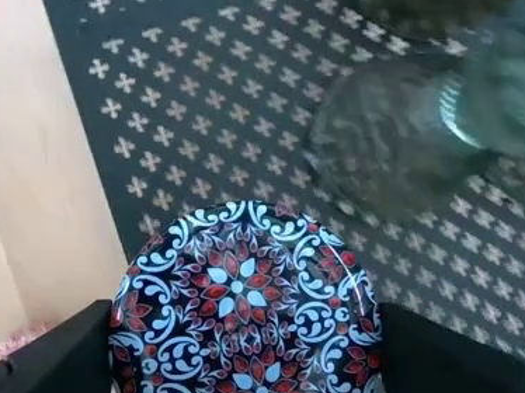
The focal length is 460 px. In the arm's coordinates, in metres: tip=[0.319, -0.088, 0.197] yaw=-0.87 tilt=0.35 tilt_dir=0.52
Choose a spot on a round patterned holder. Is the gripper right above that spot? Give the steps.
Round patterned holder: at (243, 340)
Going straight down, the gripper lands at: (251, 323)
Gap right in the image: about -0.003 m
Gap up in the image: about -0.001 m
Image right, in the arm's axes = (cos(yaw), sin(yaw)) = (cos(-0.87), sin(-0.87)) = (0.645, -0.764)
Image up, in the arm's axes = (-sin(yaw), cos(yaw)) = (0.764, 0.645)
Move = gap right * image right + gap up * image up = -0.003 * (0.645, -0.764) + (-0.001) * (0.764, 0.645) = (-0.003, 0.002) m
Target = tip + move = (0.319, -0.088) + (-0.003, 0.002) = (0.316, -0.086) m
Length of the move = sqrt((-0.003)^2 + 0.002^2) = 0.004 m
Lined up (within 0.02 m)? 0.004 < 0.02, so yes
